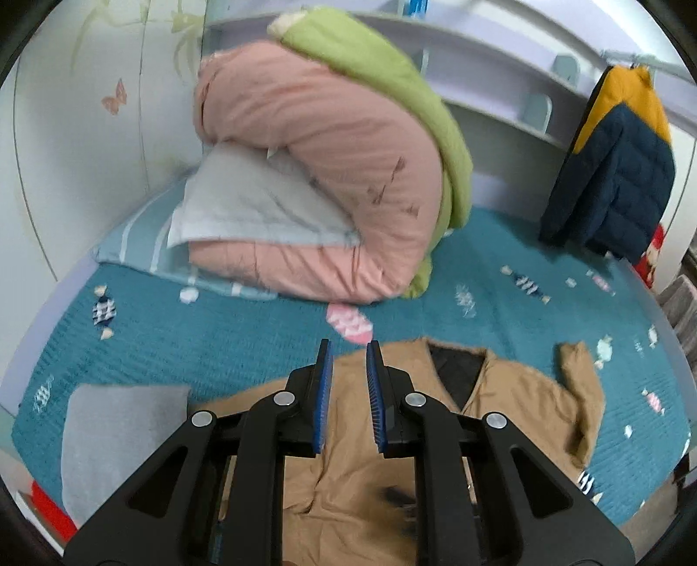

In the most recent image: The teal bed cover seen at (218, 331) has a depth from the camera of 42 cm.
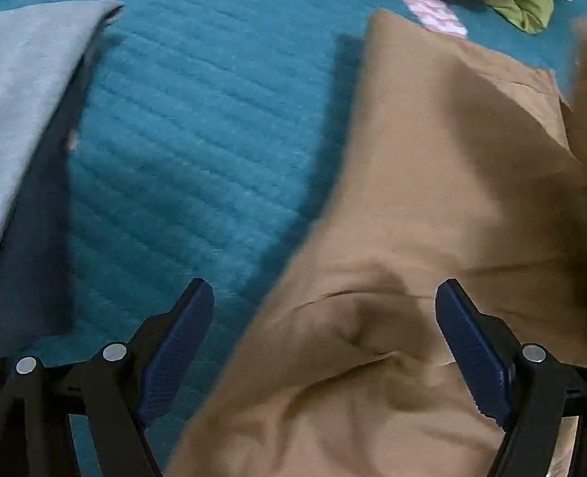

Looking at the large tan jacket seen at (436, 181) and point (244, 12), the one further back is point (244, 12).
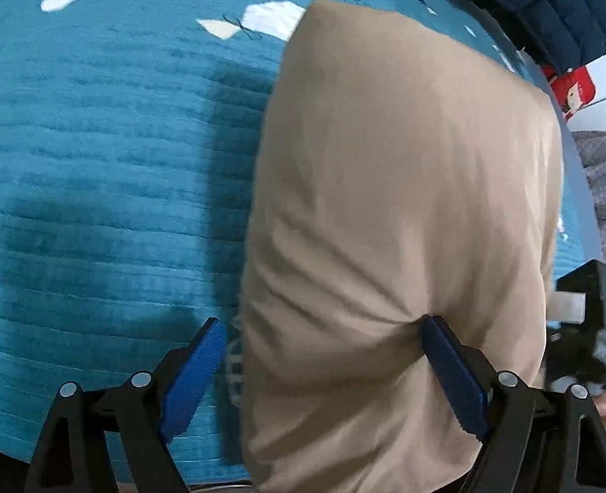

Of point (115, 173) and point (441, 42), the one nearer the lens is point (441, 42).
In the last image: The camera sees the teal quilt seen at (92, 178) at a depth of 12 cm.
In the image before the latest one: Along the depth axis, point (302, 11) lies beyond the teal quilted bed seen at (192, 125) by 4 cm.
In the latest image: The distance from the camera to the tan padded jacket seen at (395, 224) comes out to 10 cm.
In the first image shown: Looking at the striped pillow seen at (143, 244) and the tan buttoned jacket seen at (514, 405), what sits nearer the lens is the tan buttoned jacket.
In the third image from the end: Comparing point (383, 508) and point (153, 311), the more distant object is point (153, 311).
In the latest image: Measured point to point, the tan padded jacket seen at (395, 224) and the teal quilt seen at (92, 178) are 15 cm apart.
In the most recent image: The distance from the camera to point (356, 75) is 10 cm.
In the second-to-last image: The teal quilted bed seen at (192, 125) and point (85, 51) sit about 8 cm from each other.
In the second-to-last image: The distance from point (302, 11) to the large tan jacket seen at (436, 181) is 18 cm.
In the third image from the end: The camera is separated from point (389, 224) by 42 cm.
